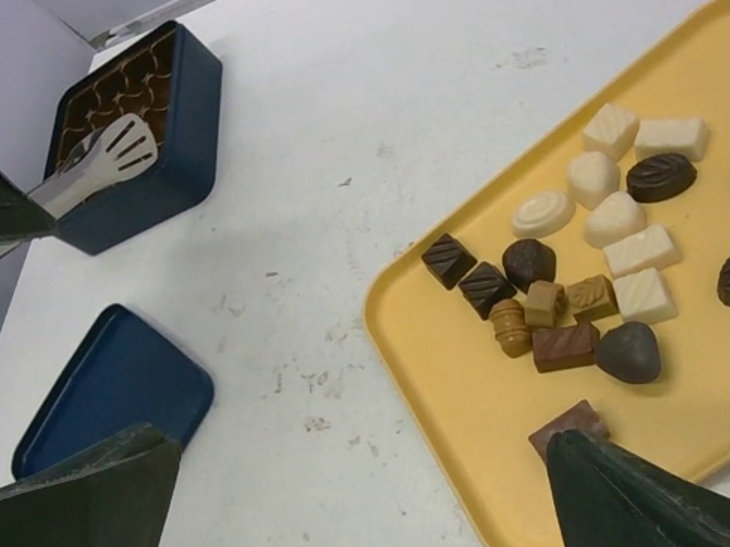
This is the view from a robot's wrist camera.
Is the cream cube at (643, 298) wider than 4 cm across?
(a) No (b) Yes
Answer: a
With the gripper camera fixed, should the round cream-white chocolate at (542, 215) be shifted right or left to centre it horizontally?
(a) right (b) left
Answer: b
Vertically in the frame, which direction is the round cream-white chocolate at (542, 215) from the cream cube at (643, 298): down or up?
(a) up (b) down
Answer: a
